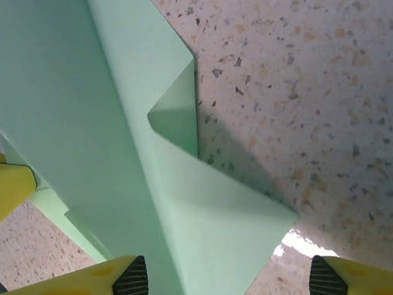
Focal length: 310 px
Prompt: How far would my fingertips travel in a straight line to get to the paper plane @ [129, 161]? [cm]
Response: 8.0 cm

